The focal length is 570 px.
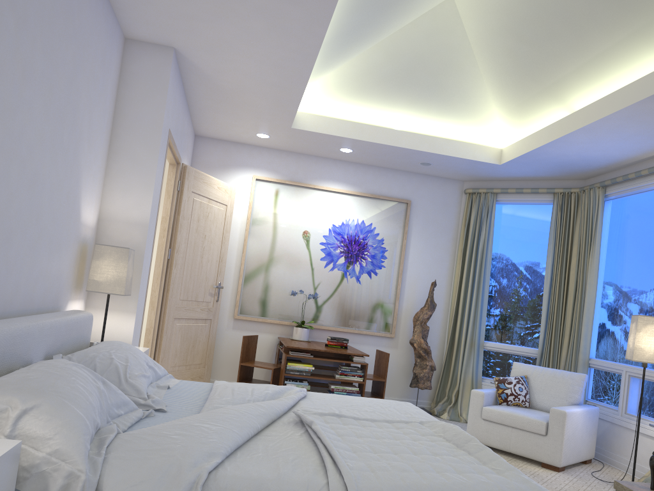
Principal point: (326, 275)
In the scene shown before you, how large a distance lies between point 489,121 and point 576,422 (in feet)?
8.93

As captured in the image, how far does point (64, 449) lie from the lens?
1426 millimetres

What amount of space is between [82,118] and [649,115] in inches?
137

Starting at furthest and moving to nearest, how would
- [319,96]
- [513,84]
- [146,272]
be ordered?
[319,96]
[513,84]
[146,272]

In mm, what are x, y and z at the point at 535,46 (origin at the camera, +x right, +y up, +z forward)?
(1507, 1653, 4088)

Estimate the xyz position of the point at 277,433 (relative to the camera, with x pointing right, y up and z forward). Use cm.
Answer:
(-18, -58, 209)

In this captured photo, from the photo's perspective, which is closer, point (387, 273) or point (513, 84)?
point (513, 84)

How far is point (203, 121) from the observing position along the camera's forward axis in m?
5.16

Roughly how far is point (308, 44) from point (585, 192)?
10.7 feet

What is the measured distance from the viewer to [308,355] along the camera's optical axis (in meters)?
4.93

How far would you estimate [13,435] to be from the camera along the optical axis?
1424 mm

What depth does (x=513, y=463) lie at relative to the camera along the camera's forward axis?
424 centimetres

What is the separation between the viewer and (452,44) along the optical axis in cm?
455

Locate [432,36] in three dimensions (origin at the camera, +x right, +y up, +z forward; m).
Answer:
(0.84, 1.90, 4.50)

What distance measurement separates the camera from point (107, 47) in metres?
3.18

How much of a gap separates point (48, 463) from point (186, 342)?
3696 millimetres

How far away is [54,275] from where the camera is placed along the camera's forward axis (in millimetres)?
2786

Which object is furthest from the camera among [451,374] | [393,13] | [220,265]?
[451,374]

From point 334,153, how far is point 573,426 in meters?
3.29

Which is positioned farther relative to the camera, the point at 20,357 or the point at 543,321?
the point at 543,321

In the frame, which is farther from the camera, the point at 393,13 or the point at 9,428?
the point at 393,13

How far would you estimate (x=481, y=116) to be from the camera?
516cm

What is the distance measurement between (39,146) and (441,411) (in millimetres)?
4610
